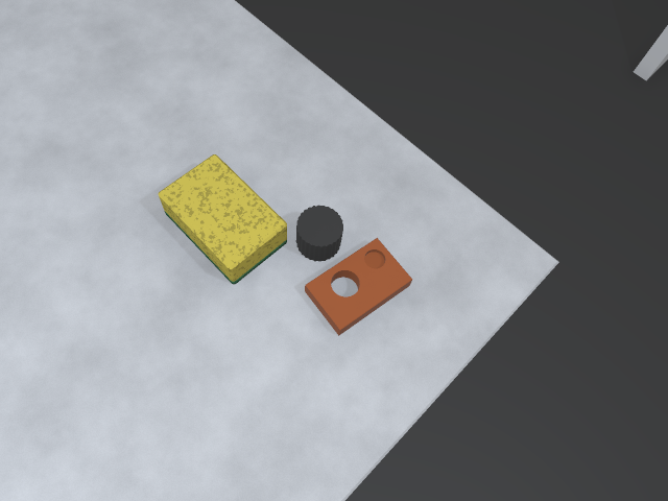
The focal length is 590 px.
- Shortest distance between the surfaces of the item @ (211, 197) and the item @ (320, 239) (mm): 8
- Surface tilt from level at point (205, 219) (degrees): 0
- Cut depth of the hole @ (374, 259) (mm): 5
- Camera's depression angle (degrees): 64
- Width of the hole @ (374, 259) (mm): 19
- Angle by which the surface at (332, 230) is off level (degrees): 0
